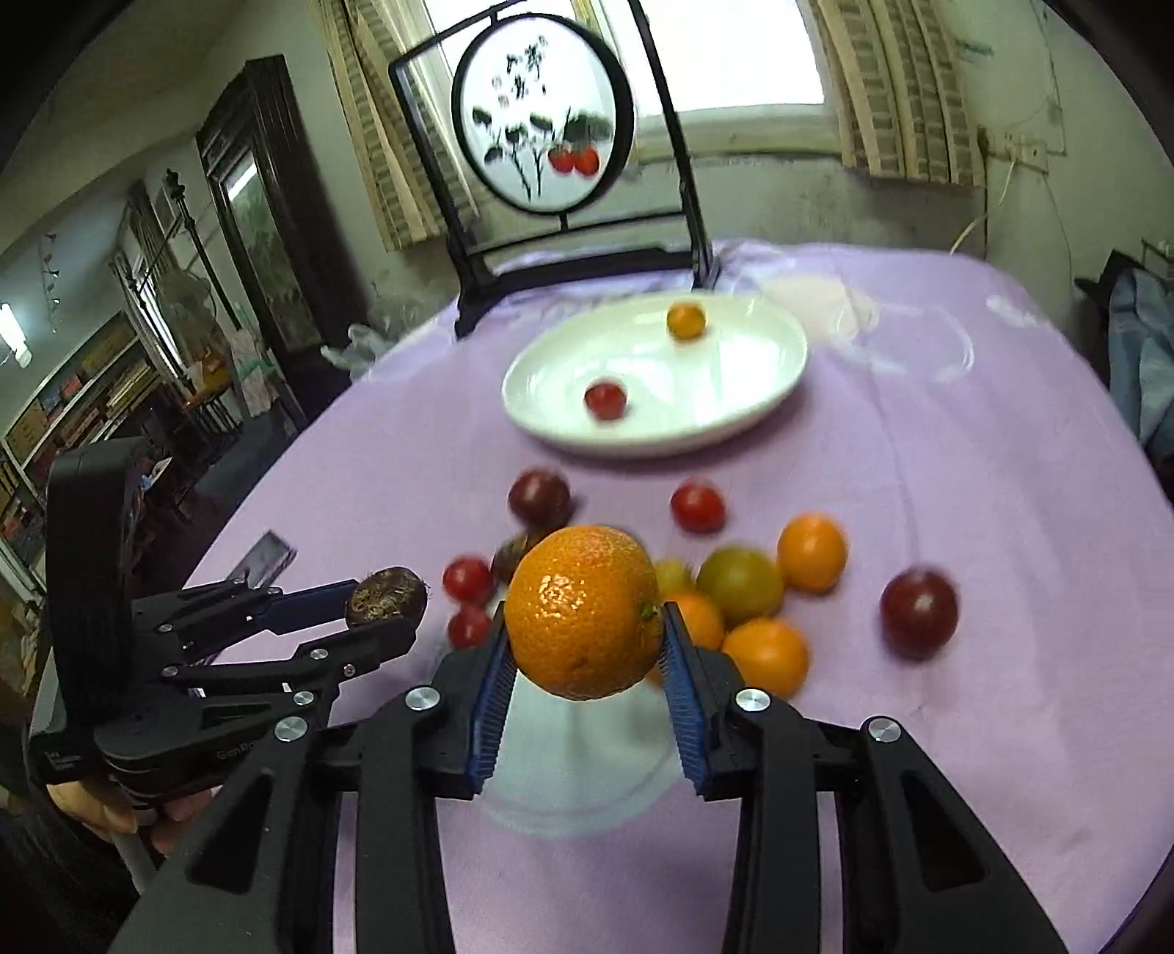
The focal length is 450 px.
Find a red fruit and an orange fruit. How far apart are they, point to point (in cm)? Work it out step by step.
Red fruit: at (698, 508), depth ≈ 24.6 cm
Orange fruit: at (585, 627), depth ≈ 9.6 cm
Difference across the image ≈ 6.6 cm
Depth difference = 24.6 - 9.6 = 15.0 cm
Straight-line distance = √(difference across the image² + depth difference²) = √(6.6² + 15.0²) = 16.4 cm
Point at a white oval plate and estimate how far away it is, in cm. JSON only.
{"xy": [698, 392], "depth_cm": 34.6}
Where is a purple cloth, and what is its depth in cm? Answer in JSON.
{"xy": [955, 435], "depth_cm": 23.8}
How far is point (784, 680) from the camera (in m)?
0.160
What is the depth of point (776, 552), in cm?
23.2
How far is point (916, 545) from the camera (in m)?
0.202
